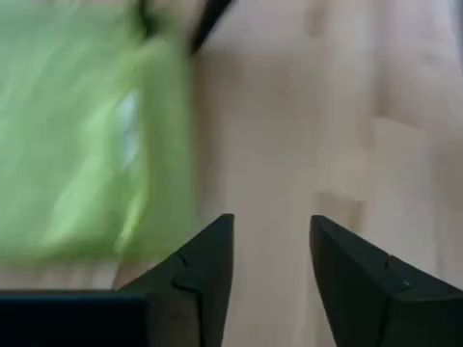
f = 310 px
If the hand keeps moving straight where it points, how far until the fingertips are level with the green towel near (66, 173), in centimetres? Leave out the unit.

4.1

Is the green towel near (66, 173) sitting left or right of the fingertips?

left

